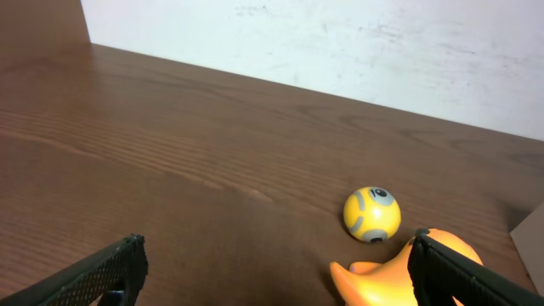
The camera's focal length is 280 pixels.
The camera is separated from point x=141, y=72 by 57 cm.
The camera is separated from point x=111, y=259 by 8 cm.
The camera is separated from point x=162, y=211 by 30 cm.
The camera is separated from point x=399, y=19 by 51 cm.
